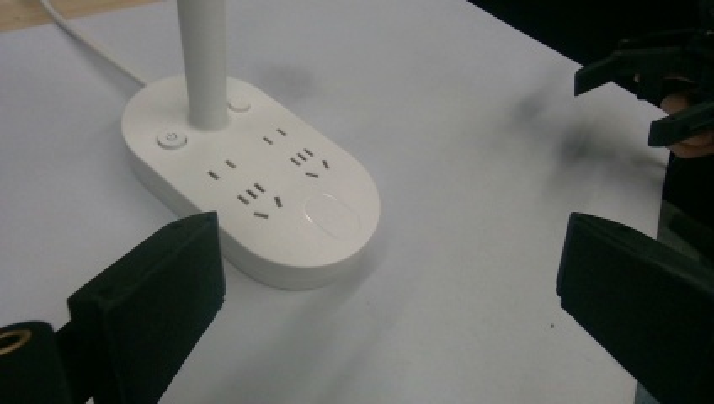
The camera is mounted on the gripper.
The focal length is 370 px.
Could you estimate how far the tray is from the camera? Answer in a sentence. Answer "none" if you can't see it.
none

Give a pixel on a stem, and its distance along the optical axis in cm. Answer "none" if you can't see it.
(206,58), 19.1 centimetres

